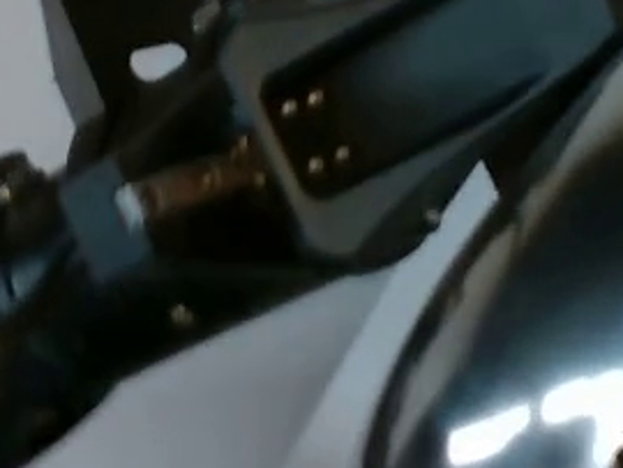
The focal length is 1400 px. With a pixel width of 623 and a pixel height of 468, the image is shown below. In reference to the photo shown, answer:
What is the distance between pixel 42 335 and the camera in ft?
1.06

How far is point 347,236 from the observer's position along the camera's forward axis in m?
0.26

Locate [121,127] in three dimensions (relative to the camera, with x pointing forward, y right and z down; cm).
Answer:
(28.5, -3.9, -2.2)

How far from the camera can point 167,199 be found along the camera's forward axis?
10.33 inches

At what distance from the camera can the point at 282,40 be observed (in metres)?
0.25

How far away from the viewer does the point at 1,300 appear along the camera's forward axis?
319 mm

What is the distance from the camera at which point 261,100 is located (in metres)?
0.25

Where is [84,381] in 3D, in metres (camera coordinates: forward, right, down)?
(0.339, -0.054, 0.035)

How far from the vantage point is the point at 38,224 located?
305 mm

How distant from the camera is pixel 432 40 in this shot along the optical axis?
25.7cm

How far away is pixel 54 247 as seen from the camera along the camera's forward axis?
300 millimetres
